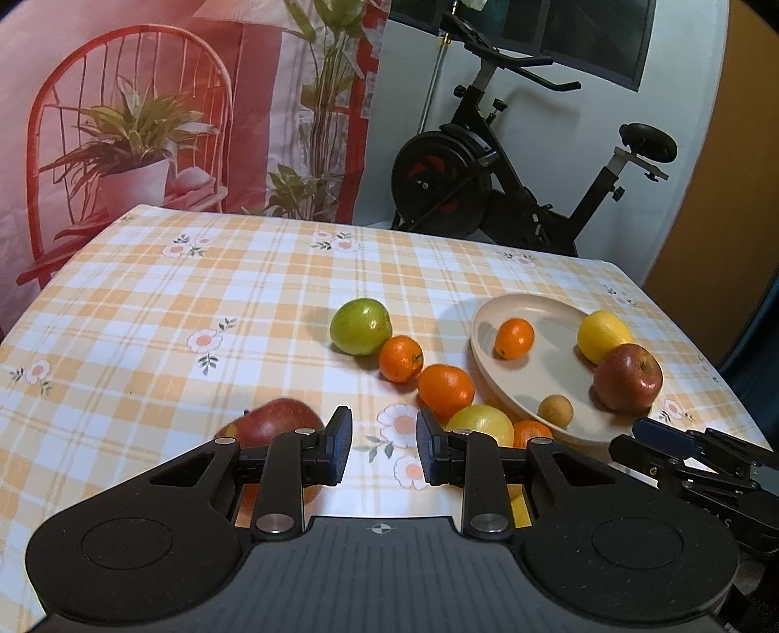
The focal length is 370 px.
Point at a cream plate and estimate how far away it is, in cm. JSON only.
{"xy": [555, 365], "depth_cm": 31.8}
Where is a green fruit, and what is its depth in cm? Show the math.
Position in the image: (361, 326)
Opposite edges: (340, 349), (381, 304)
Size in pixels = √((381 − 340)² + (349 − 304)²) = 61 px
Actual size ≈ 4.7 cm
Distance from the camera = focal length × actual size / size in pixels = 370 × 4.7 / 61 = 28.5 cm
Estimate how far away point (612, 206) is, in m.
1.158
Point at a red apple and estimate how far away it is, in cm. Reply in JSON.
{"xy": [628, 377], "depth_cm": 24.7}
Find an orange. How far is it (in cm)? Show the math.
Position in the image: (401, 359)
Opposite edges: (401, 335), (401, 382)
Size in pixels = 382 − 335 = 47 px
Actual size ≈ 3.5 cm
Distance from the camera = focal length × actual size / size in pixels = 370 × 3.5 / 47 = 27.6 cm
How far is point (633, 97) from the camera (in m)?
0.906
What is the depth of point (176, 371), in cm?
24.6
